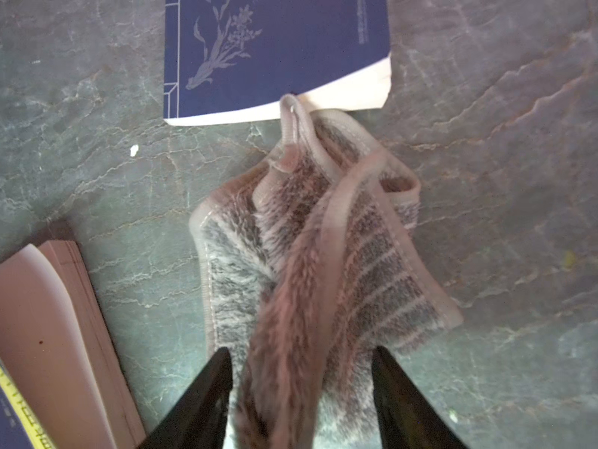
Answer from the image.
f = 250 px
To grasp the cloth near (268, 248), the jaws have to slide left.
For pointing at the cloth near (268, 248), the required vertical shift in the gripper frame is up.
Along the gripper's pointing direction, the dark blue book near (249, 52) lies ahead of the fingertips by 108 mm.
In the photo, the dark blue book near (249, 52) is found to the left of the gripper.
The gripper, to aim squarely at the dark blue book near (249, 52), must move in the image up.
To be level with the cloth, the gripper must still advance 34 mm.
